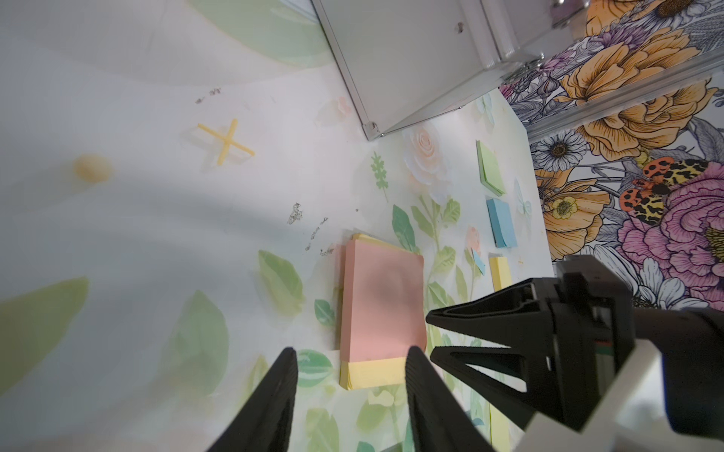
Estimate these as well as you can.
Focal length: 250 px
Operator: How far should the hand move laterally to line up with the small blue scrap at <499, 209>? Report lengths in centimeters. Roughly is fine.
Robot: right 25 cm
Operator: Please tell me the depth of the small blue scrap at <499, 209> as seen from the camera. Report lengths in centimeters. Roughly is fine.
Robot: 43 cm
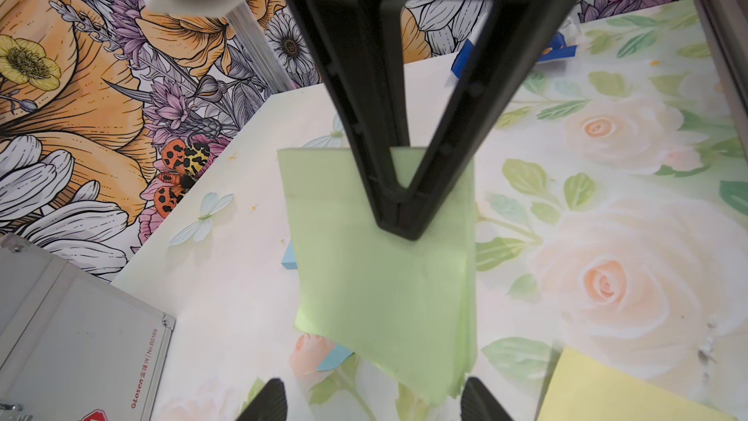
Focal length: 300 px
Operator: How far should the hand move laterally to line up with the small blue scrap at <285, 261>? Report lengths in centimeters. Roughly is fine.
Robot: left 10 cm
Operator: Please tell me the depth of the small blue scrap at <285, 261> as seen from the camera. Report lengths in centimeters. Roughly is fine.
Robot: 33 cm
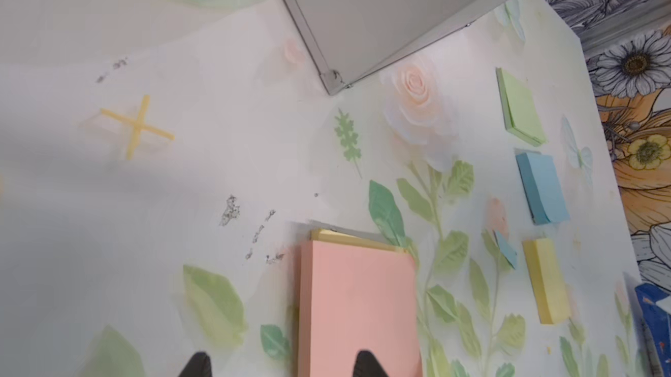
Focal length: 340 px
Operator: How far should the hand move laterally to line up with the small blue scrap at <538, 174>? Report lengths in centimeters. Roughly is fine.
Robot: right 29 cm
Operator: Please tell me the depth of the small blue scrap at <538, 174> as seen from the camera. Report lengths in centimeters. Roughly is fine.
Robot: 39 cm
